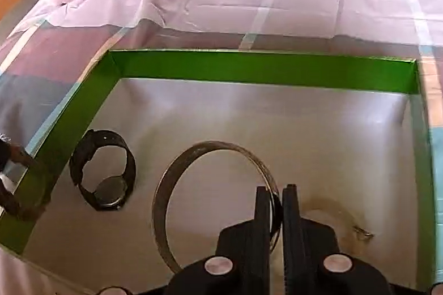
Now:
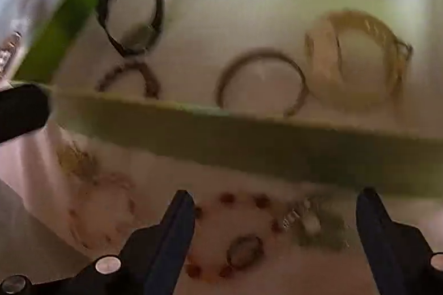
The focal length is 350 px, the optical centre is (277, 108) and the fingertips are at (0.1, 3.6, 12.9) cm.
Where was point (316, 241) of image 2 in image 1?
out of view
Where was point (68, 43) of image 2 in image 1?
[44, 199]
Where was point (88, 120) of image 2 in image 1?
[67, 280]
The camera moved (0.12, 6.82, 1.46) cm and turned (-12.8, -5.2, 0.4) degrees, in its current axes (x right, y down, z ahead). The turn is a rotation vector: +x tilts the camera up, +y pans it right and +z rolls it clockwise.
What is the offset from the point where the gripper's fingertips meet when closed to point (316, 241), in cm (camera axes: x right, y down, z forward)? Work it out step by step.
In image 1: out of view, so can't triangulate
Depth by eye ≈ 17.5 cm
Right of the camera ≈ 2.1 cm
Down from the camera ≈ 7.1 cm
Offset = (right, down, depth) − fingertips = (2.1, 7.1, 17.5) − (0.1, 3.6, 12.9) = (2.0, 3.5, 4.6) cm
Between the fingers? no
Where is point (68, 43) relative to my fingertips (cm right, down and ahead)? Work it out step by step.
In image 1: (44, 199)
Lens distortion: too large to triangulate
Depth by eye ≈ 23.5 cm
Right of the camera ≈ -16.3 cm
Down from the camera ≈ -5.0 cm
Offset = (right, down, depth) − fingertips = (-16.3, -5.0, 23.5) − (0.1, 3.6, 12.9) = (-16.4, -8.6, 10.6) cm
Between the fingers? no
